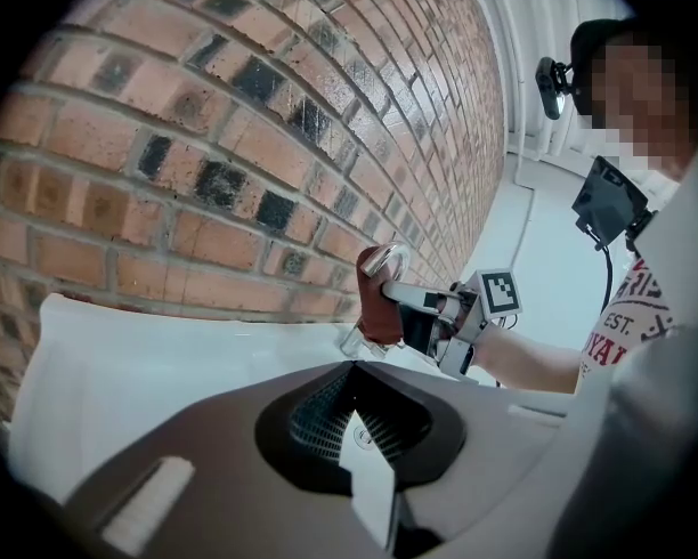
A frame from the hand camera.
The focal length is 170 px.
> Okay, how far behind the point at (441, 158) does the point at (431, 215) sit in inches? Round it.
4
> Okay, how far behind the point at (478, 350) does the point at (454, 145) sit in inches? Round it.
9
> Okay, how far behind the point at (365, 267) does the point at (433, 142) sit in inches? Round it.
4
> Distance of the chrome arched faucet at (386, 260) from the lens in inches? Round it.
10
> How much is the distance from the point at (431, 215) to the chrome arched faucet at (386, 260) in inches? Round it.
14
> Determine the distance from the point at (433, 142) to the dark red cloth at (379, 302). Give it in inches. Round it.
17
